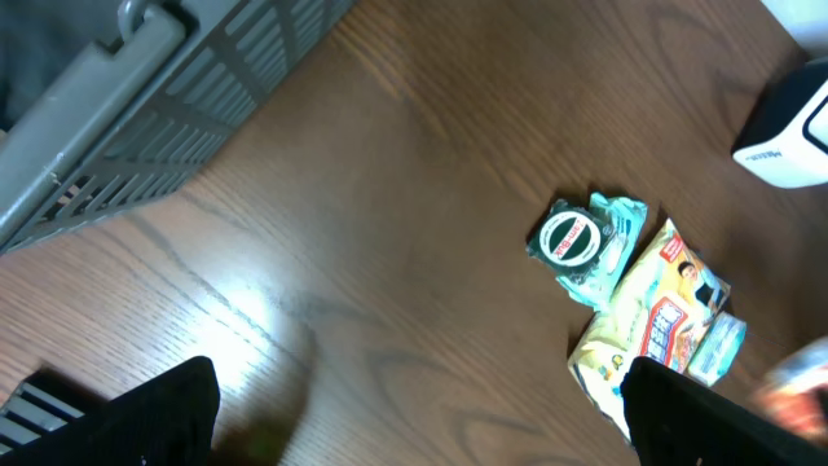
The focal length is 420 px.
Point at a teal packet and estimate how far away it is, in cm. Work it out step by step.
Position in the image: (602, 231)
Endpoints: (562, 286), (604, 196)
Apparent span = √((604 - 562)² + (286 - 196)²) = 99 px
Actual span ≈ 10.0 cm
Distance = focal length · actual span / apparent span = 420 · 10.0 / 99 = 42.4 cm
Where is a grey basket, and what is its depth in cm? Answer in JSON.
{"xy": [101, 133], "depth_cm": 12.5}
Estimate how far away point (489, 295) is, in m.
0.44
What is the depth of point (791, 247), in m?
0.50
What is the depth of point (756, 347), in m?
0.50
